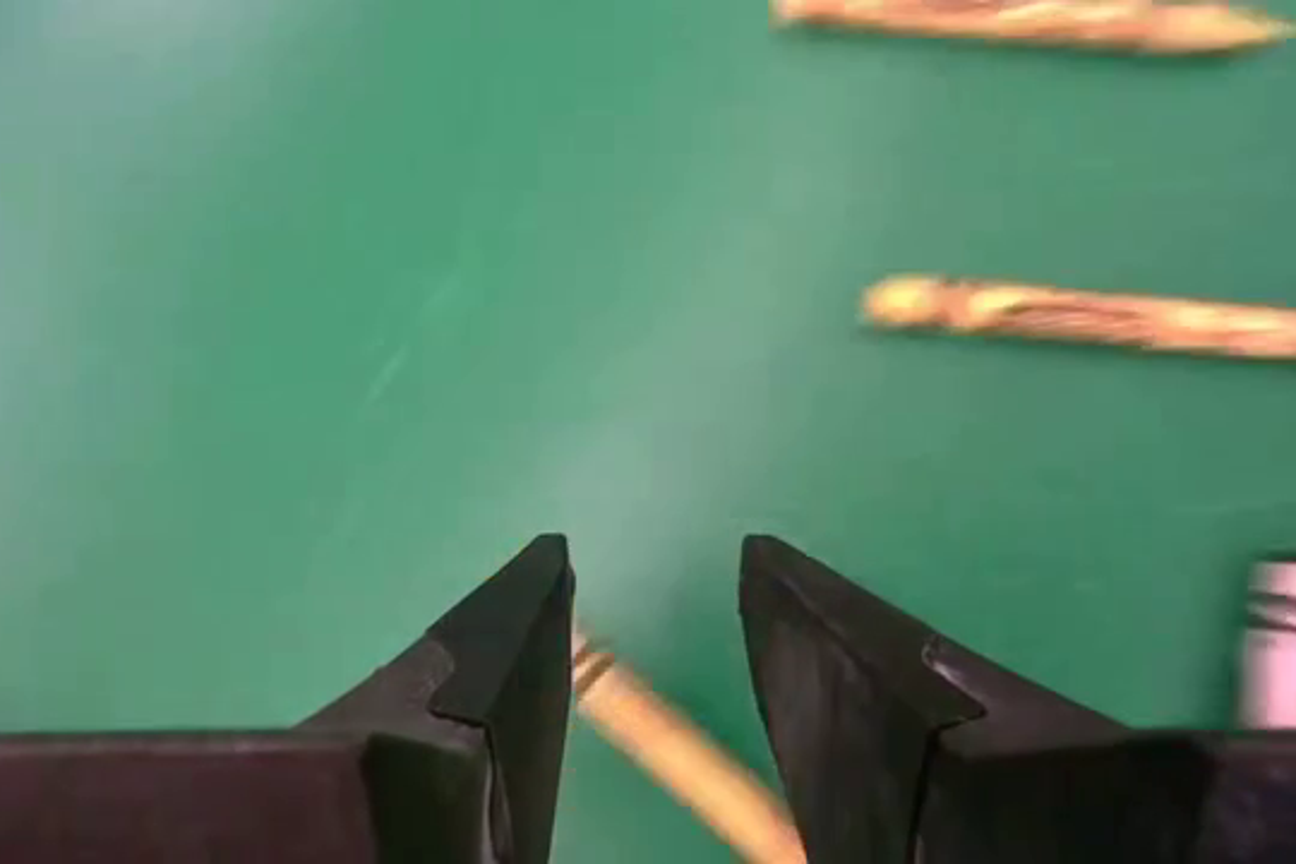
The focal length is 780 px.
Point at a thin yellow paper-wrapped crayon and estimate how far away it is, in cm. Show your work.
Location: (673, 757)
Endpoints: (658, 783), (702, 732)
Size in pixels = sqrt((702 - 658)^2 + (783 - 732)^2) = 67 px
True size: about 1.3 cm
Depth = focal length * true size / size in pixels = 780 * 1.3 / 67 = 15.1 cm
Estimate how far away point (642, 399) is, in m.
0.173
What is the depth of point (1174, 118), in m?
0.161
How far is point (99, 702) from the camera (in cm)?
18.5
